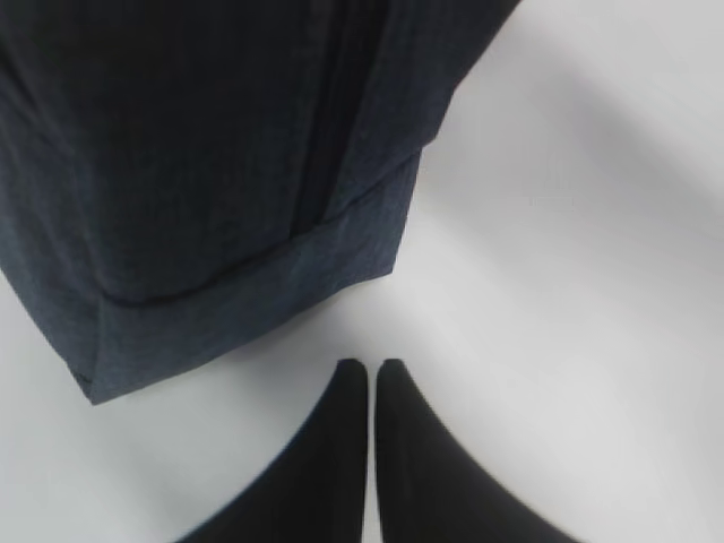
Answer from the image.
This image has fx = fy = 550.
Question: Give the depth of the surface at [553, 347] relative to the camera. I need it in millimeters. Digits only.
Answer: 183

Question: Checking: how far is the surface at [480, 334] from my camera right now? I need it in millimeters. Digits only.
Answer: 180

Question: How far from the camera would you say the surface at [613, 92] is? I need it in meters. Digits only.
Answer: 0.222

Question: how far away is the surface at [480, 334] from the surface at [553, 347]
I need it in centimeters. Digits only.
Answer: 2.5

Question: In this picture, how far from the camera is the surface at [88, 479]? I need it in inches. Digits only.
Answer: 5.9

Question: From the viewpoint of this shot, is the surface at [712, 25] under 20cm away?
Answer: no

